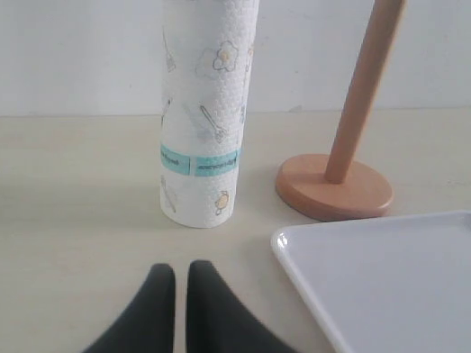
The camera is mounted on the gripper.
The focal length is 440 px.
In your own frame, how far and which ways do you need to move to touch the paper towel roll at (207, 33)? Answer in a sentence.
That's 1.9 cm right, 6.9 cm up and 26.7 cm forward.
